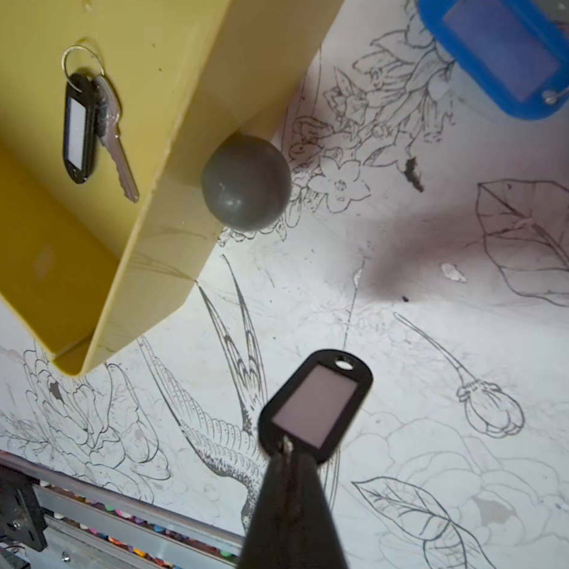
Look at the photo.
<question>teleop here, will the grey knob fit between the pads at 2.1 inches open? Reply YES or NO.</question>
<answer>YES.</answer>
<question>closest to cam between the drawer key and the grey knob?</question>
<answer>grey knob</answer>
